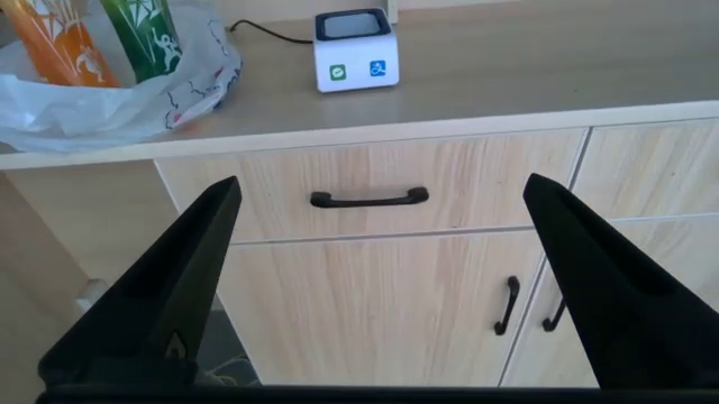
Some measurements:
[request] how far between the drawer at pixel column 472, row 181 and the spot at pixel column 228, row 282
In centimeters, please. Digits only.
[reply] 30.0
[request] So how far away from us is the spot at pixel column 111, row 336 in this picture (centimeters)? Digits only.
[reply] 6.3
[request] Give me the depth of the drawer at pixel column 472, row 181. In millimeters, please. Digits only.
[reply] 354
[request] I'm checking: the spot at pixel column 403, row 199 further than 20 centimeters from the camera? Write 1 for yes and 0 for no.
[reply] 1
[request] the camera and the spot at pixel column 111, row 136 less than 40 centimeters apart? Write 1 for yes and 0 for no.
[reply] 1
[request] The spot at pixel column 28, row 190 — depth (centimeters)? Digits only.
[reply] 91.2
